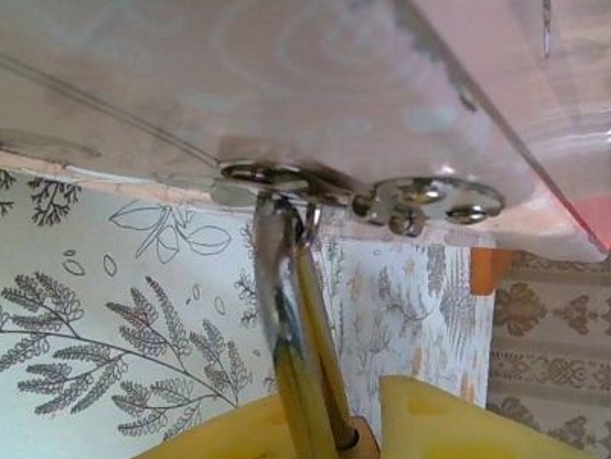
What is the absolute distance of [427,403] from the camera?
0.267ft

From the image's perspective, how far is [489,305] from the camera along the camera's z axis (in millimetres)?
655

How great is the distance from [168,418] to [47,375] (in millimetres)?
44

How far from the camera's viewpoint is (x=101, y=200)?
0.136 metres

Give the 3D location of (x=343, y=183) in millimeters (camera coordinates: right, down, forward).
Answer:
(5, -6, 76)

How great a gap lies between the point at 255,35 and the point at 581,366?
73.0 centimetres

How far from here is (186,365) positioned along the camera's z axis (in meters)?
0.168

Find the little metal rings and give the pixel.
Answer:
(427,194)

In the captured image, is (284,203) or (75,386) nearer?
(284,203)

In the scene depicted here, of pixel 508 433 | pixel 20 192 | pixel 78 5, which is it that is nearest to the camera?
pixel 78 5

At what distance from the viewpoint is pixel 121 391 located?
0.146 m

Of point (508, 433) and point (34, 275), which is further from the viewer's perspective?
point (34, 275)

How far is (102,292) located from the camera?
139 mm

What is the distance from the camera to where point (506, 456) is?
71 mm

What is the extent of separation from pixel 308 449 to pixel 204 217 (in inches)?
4.37

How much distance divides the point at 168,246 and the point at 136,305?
0.018 meters

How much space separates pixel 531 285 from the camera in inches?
28.92

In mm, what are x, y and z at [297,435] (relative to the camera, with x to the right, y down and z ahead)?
(-1, 24, 71)
